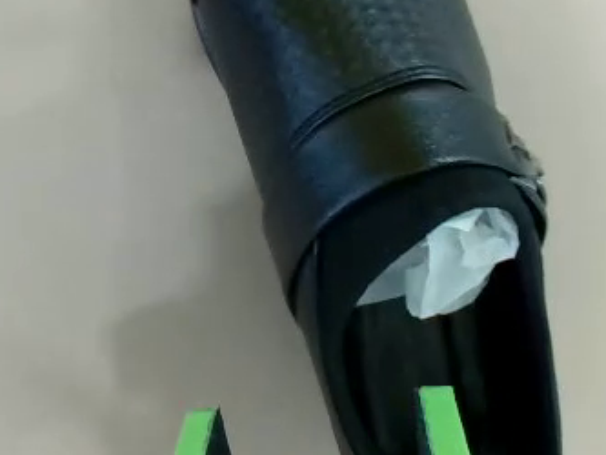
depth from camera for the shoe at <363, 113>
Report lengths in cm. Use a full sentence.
The shoe at <363, 113> lies at roughly 15.4 cm from the camera.
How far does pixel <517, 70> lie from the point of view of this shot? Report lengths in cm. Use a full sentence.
The z-distance from the camera to pixel <517, 70> is 23.7 cm.
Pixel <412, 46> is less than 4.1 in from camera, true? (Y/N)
N.
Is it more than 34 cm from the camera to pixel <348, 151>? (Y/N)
N.
